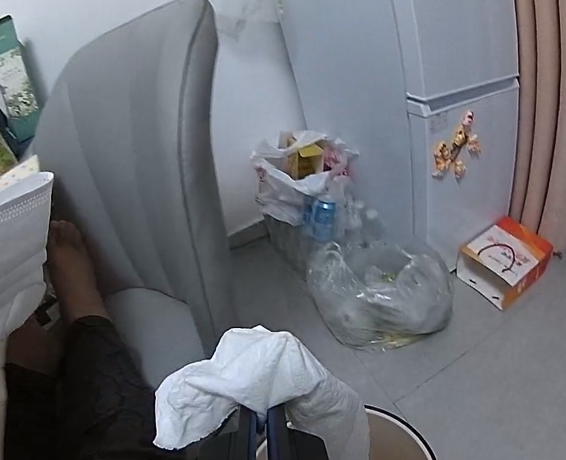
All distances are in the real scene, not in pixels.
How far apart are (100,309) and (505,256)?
1.045 meters

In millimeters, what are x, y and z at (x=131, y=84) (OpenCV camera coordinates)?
(-212, -220, 493)

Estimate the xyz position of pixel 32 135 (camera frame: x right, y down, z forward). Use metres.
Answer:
(-0.646, -0.286, 0.827)

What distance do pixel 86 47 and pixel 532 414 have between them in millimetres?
1219

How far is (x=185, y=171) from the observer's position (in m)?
0.341

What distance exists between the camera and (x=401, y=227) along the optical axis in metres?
1.040

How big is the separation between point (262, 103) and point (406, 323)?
0.801m

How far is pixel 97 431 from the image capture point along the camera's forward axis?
1.028 feet

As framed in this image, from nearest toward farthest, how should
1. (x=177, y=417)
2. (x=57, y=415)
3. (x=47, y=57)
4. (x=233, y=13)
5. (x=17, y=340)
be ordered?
(x=177, y=417) → (x=57, y=415) → (x=17, y=340) → (x=47, y=57) → (x=233, y=13)

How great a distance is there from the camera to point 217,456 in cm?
7.9

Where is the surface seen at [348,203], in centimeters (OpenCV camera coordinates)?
(17.8, -7.7, 103.7)

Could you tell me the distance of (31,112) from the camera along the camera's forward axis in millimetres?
801

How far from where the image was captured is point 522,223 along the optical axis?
1.096 metres

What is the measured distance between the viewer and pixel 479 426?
0.713 m

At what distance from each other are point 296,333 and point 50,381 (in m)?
0.701

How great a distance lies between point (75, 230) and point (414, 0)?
77.9cm

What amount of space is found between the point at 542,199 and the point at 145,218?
3.674 ft

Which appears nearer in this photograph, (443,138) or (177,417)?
(177,417)

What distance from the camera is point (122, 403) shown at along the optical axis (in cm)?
36.6

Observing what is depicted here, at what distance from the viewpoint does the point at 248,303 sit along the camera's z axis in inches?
46.38

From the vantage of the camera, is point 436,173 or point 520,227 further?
point 520,227

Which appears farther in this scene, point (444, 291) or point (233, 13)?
point (233, 13)

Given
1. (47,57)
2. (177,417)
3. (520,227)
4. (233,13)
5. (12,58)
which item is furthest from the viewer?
(520,227)
